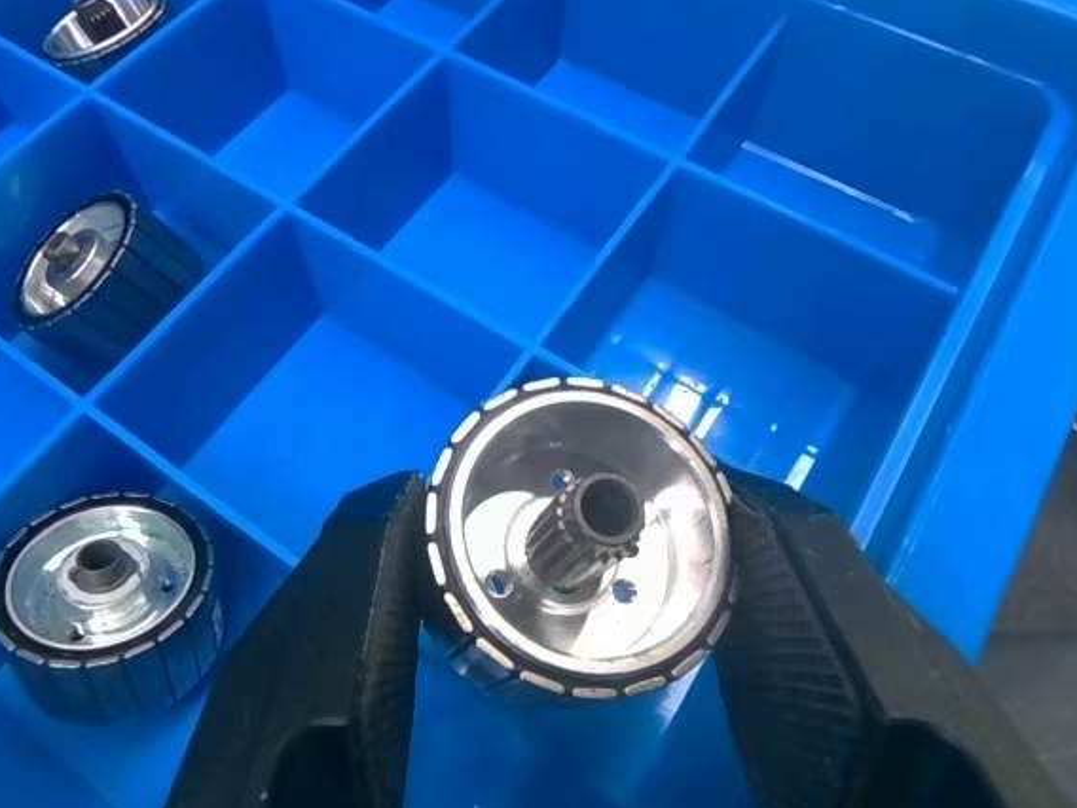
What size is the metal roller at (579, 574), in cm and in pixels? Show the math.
True size ~ 3.9 cm
Endpoints: (572, 377), (584, 696)
Size in pixels = sqrt((584 - 572)**2 + (696 - 377)**2) = 319 px
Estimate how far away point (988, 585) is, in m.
0.095
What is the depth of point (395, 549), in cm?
8.4
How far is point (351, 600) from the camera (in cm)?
7.3
